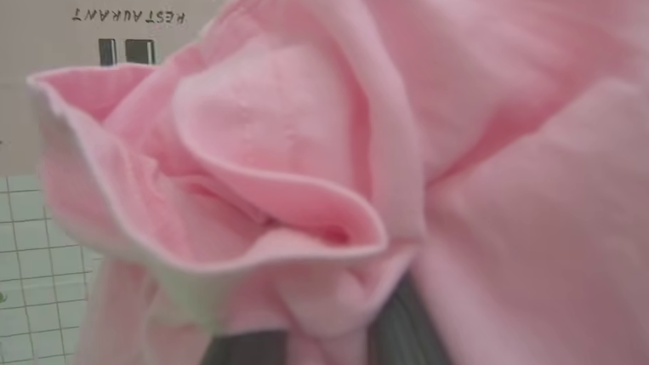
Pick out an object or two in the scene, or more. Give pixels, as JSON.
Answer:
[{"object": "garment", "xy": [531, 219]}]

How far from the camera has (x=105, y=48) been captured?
628 mm

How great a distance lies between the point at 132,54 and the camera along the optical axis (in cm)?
64.0

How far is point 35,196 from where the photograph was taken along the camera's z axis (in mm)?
639

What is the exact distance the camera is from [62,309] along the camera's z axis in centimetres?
68.5

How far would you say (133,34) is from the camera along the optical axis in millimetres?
637
